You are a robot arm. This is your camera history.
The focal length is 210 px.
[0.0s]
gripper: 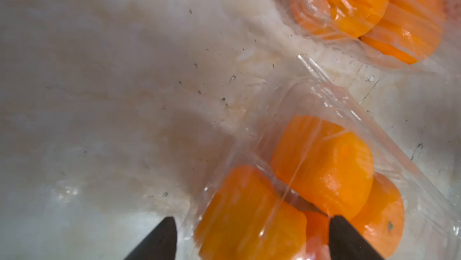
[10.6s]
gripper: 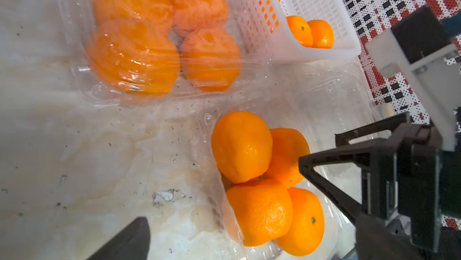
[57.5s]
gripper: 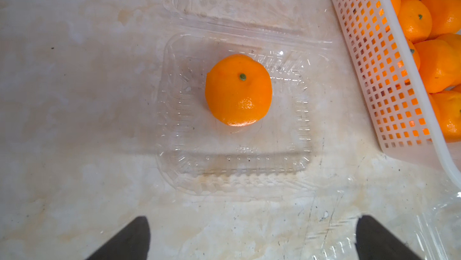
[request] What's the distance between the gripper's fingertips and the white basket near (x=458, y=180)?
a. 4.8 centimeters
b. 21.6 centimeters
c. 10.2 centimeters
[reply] b
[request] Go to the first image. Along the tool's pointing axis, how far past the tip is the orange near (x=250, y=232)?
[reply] 1.5 centimeters
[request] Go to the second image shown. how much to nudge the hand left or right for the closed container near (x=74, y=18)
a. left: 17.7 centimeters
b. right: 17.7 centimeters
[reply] a
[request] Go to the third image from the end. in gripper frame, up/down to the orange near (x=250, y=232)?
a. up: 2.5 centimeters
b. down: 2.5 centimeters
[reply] b
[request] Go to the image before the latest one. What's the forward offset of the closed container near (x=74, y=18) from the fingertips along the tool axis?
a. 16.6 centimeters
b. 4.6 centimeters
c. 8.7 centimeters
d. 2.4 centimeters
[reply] a
